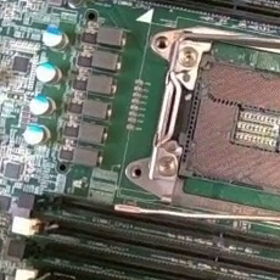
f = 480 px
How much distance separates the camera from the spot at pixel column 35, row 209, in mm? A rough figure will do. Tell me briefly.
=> Maybe 193 millimeters.
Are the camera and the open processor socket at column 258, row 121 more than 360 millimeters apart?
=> no
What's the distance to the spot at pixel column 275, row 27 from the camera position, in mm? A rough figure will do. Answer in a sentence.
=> Its depth is about 203 millimeters.
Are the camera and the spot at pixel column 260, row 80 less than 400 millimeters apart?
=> yes
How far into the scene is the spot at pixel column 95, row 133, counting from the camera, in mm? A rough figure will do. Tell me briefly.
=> About 203 millimeters from the camera.
